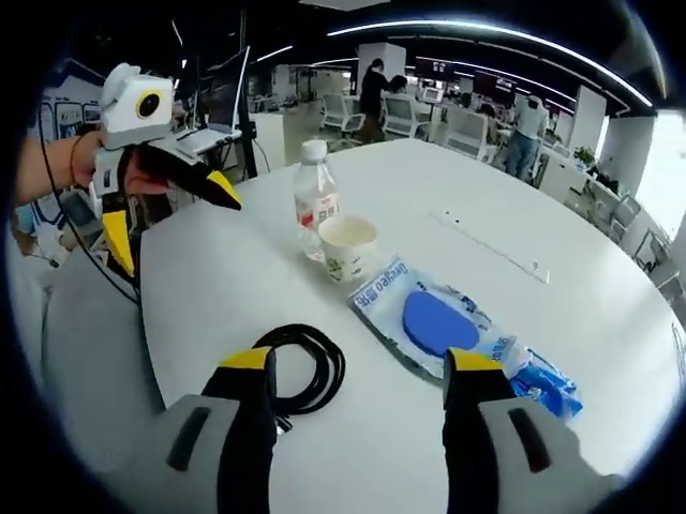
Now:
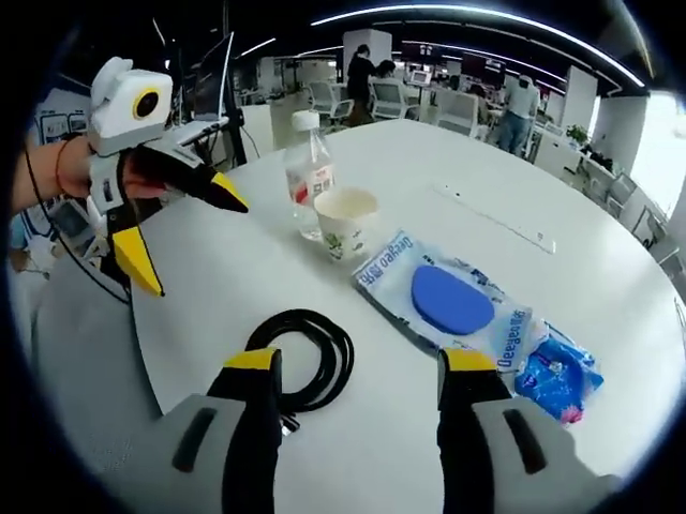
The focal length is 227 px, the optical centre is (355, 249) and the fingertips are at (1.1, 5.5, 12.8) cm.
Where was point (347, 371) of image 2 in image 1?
[339, 381]
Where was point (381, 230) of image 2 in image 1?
[379, 256]
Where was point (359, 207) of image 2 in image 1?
[360, 235]
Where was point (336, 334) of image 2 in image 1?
[330, 349]
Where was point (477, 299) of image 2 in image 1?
[464, 325]
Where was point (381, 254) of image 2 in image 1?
[377, 278]
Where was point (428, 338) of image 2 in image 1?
[413, 359]
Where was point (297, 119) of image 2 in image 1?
[306, 149]
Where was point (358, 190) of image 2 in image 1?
[360, 218]
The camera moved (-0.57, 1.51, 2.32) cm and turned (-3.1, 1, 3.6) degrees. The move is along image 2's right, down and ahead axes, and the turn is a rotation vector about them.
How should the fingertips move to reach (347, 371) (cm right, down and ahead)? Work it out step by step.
Same point in image 1: (339, 381)
Lens distortion: too large to triangulate
Depth ≈ 18.3 cm
Right of the camera ≈ -0.6 cm
Down from the camera ≈ 11.1 cm
Offset = (right, down, depth) - fingertips = (-0.6, 11.1, 18.3) - (1.1, 5.5, 12.8) = (-1.7, 5.6, 5.5) cm
Would closing now pinch that exact spot? no
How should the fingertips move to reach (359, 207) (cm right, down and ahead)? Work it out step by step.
Same point in image 1: (360, 235)
Lens distortion: too large to triangulate
Depth ≈ 25.7 cm
Right of the camera = (x - centre x) * depth / focal length = (359 - 355) * 25.7 / 227 = 0.5 cm
Down from the camera = (y - centre y) * depth / focal length = (207 - 249) * 25.7 / 227 = -4.8 cm
Offset = (right, down, depth) - fingertips = (0.5, -4.8, 25.7) - (1.1, 5.5, 12.8) = (-0.6, -10.3, 12.9) cm
Would closing now pinch that exact spot? no
